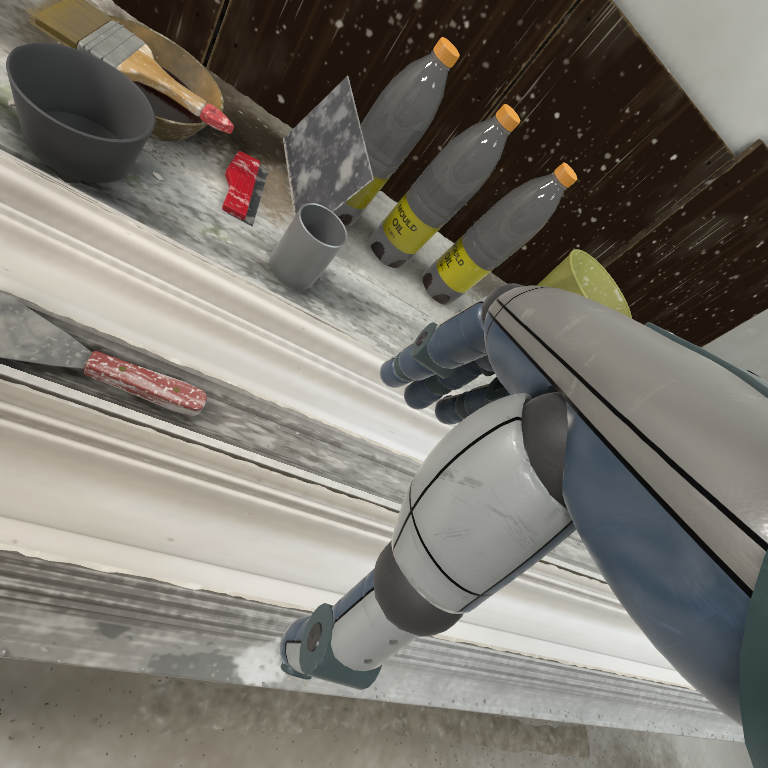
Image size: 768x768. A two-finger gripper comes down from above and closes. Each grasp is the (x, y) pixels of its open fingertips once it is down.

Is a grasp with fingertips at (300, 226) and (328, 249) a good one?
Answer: No

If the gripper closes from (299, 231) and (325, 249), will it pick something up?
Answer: No

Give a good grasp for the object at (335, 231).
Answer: [[286, 218], [339, 260]]

